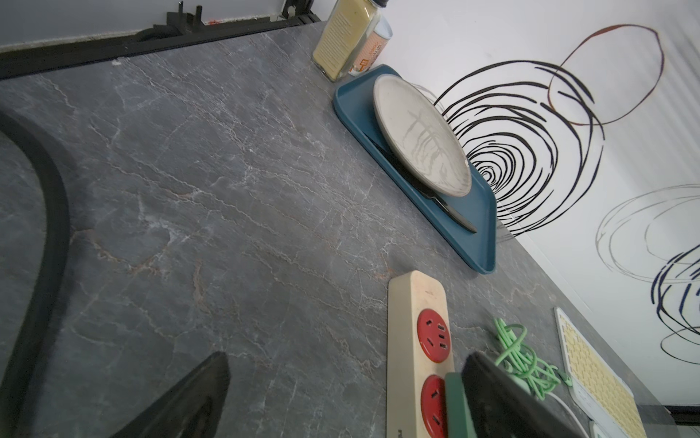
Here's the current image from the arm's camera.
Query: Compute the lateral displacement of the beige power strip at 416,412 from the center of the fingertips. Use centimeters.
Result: I'd say 4.4cm to the right.
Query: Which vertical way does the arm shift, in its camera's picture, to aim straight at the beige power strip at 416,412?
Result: Move down in the image.
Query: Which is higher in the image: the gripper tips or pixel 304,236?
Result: In the image, pixel 304,236 appears higher than the gripper tips.
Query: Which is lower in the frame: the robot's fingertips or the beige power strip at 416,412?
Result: The beige power strip at 416,412 is lower in the frame.
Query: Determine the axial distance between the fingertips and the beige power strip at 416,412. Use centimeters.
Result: 2.6cm in the pointing direction.
